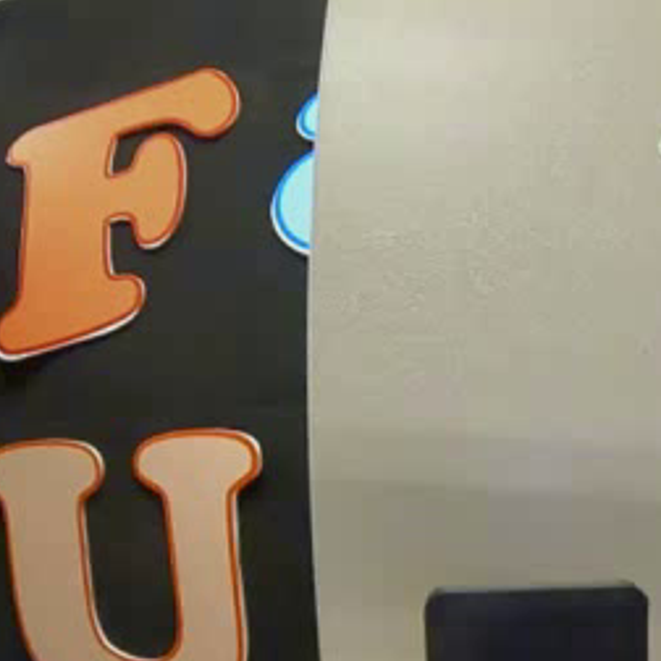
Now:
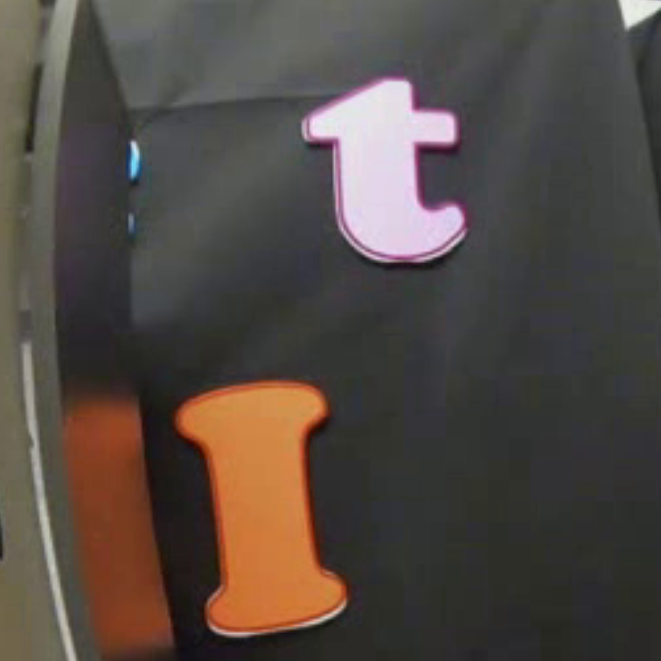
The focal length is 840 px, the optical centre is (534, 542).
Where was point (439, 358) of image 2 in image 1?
out of view
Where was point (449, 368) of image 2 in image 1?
out of view
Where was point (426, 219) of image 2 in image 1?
out of view
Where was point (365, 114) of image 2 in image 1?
out of view
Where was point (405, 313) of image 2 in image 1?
out of view
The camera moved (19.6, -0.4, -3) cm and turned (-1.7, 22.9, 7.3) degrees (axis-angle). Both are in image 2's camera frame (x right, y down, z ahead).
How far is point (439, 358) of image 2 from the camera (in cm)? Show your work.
Match in image 1: out of view, so can't triangulate
Depth ≈ 40.0 cm
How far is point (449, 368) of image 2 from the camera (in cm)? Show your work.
Match in image 1: out of view, so can't triangulate
Depth ≈ 40.2 cm
